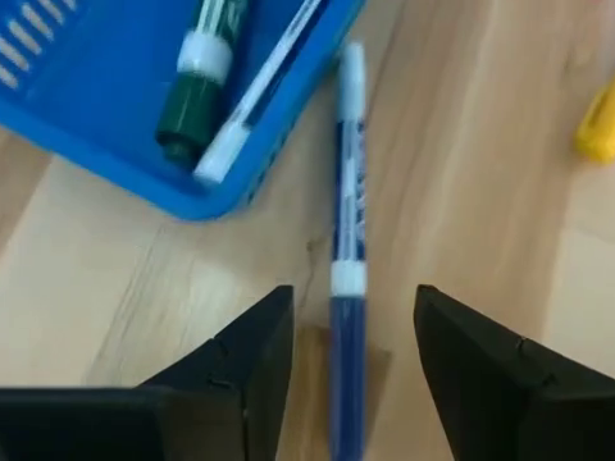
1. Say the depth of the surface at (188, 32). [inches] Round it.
Close to 5 in.
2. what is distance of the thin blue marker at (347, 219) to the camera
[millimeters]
Close to 134 mm.
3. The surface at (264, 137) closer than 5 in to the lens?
yep
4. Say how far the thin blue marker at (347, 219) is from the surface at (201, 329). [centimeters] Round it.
roughly 6 cm
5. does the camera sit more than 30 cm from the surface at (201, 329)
nope
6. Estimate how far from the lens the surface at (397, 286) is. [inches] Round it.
Roughly 5 in.
